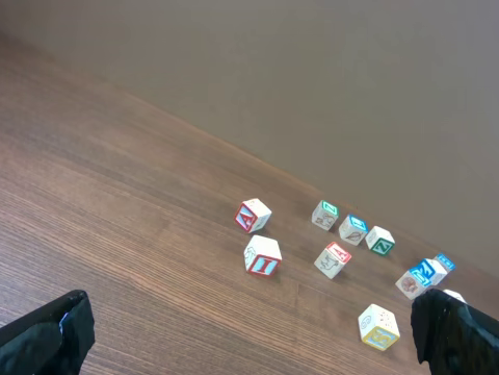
**Question:** To stretch a string straight from the camera to one object, which needs the longer string, the red-numbered cube seen at [261, 251] or the green-faced cube seen at [378, 239]?
**Answer:** The green-faced cube.

**Question:** Splitting the image with a vertical line between the cream cube seen at [378, 328] and the red-numbered cube seen at [261, 251], is the cream cube seen at [378, 328] in the right or left part?
**Answer:** Right.

**Question:** In image pixels, stepping by dx = x of the red-numbered cube seen at [261, 251] minus x of the cream cube seen at [378, 328] moves you which way, right or left?
**Answer:** Left.

**Question:** For an observer way out past the green-faced cube seen at [378, 239] and the cream cube seen at [378, 328], facing the camera, which would be the background object, the green-faced cube seen at [378, 239] or the cream cube seen at [378, 328]?
**Answer:** The cream cube.

